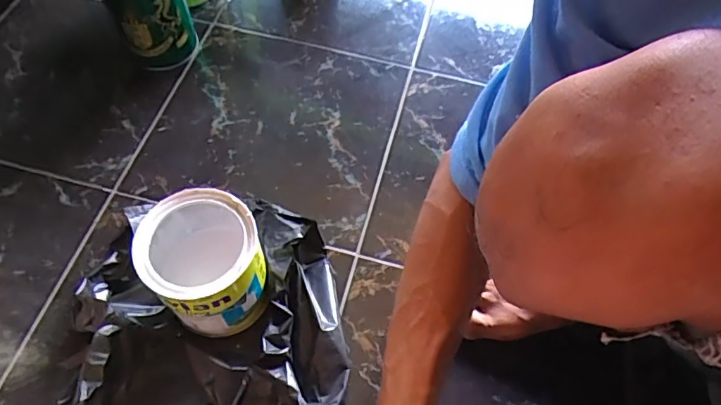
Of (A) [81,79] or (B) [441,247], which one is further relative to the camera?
(A) [81,79]

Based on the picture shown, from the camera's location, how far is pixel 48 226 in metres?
0.580

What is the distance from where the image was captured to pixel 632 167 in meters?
0.156

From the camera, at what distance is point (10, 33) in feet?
2.485

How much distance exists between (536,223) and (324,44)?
61.4 cm

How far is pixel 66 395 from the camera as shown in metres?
0.483

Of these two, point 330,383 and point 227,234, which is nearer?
point 330,383

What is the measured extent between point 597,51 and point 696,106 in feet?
0.325

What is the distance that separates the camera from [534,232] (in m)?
0.179

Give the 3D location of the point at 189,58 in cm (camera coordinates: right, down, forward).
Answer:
(-24.4, -20.6, 72.6)

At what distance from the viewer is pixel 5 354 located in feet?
1.685

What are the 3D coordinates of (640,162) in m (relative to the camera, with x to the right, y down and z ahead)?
(0.084, -0.012, 0.155)

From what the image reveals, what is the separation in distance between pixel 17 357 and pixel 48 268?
10.1 cm

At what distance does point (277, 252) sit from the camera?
0.519 metres

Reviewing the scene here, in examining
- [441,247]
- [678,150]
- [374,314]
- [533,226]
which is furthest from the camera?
[374,314]

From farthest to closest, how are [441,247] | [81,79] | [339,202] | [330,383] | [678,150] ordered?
[81,79] → [339,202] → [330,383] → [441,247] → [678,150]

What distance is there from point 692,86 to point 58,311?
582 mm

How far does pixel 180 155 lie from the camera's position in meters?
0.634

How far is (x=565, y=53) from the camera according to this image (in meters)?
0.263

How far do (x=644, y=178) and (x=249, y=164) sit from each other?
0.532 meters

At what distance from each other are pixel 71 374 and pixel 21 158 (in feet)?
0.970

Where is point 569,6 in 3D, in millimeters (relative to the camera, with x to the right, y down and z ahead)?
(100, -94, 246)
